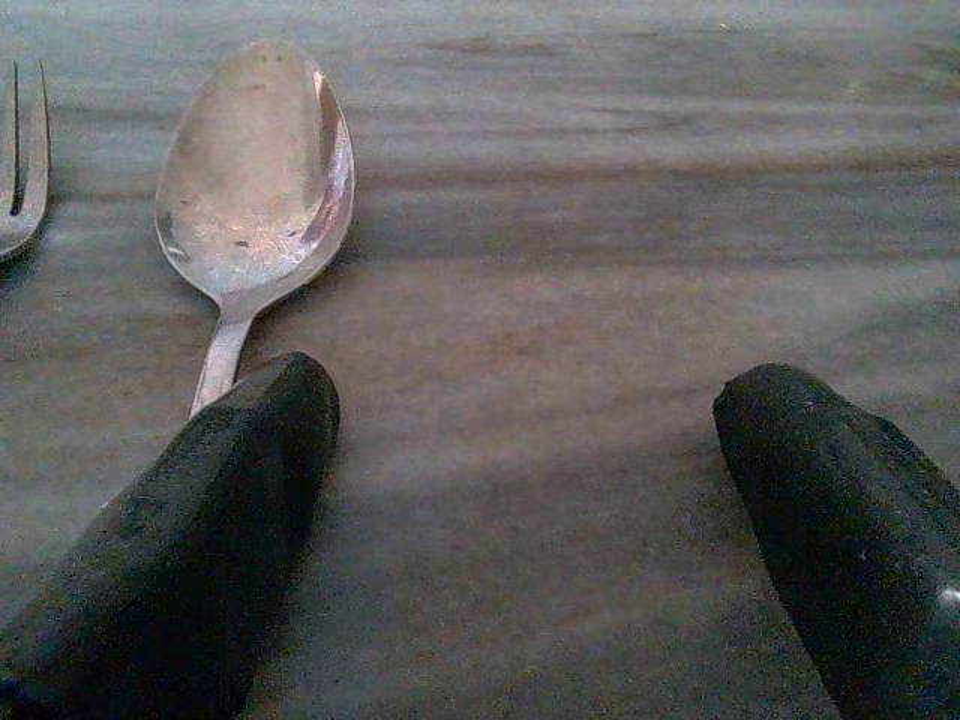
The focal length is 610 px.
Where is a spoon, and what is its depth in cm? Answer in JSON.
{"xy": [255, 194], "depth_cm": 12.1}
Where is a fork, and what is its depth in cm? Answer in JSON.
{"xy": [21, 209], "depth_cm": 12.1}
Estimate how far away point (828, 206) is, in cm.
14.4
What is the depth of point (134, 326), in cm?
10.5
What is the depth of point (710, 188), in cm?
14.5
